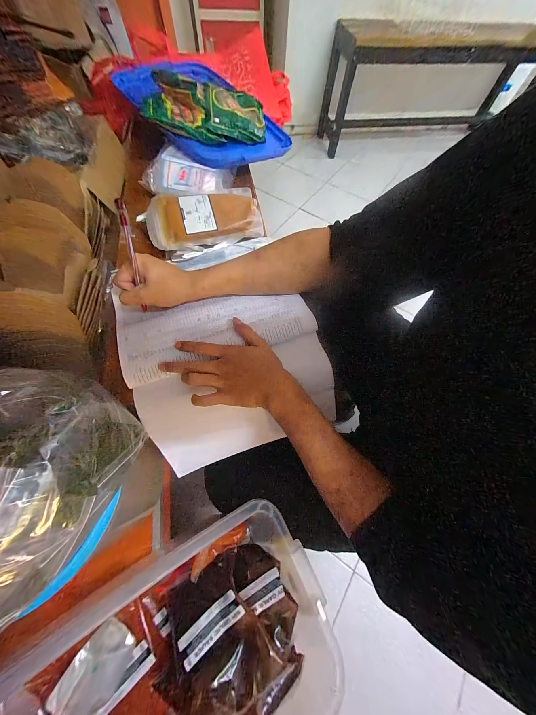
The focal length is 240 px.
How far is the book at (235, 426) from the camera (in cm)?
36.4
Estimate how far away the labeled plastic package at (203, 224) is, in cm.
46.4
